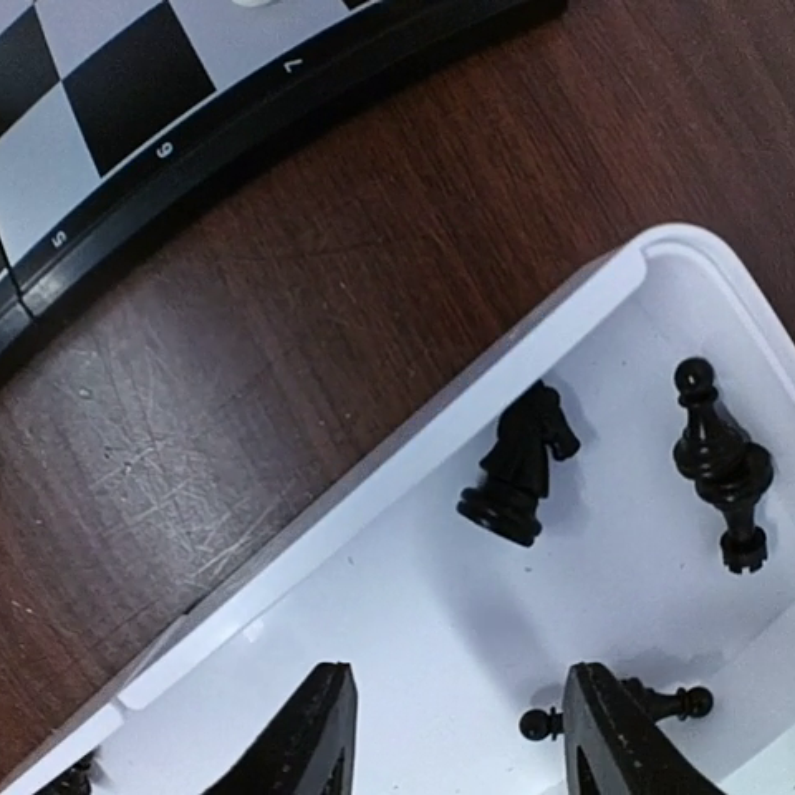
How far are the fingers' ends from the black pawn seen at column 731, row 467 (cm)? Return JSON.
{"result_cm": 6.9}

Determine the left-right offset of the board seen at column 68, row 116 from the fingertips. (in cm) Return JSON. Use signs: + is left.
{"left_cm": 8.9}

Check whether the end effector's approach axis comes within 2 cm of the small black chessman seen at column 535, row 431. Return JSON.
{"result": false}

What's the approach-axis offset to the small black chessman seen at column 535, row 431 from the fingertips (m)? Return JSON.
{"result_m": 0.035}

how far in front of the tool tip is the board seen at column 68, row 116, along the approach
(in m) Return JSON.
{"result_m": 0.051}

